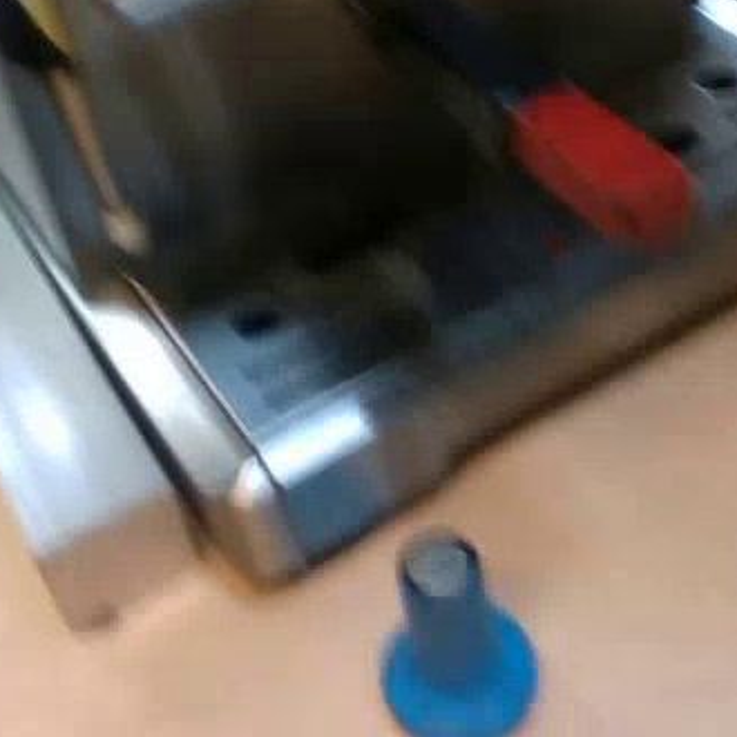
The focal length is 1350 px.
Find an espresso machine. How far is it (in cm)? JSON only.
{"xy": [242, 70], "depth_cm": 51.7}
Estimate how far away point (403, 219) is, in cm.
53.9
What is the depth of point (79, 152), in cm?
49.8
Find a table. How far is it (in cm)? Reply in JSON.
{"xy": [733, 427], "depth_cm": 50.4}
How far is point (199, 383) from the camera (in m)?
0.49
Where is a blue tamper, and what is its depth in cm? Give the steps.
Pixel: (461, 651)
Opposite edges: (389, 635), (525, 635)
Apparent size = 525 - 389 = 136 px
Physical size: about 4.5 cm
Distance = focal length * physical size / apparent size = 1350 * 4.5 / 136 = 44.7 cm
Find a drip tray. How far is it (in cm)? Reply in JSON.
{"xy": [557, 284], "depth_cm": 49.7}
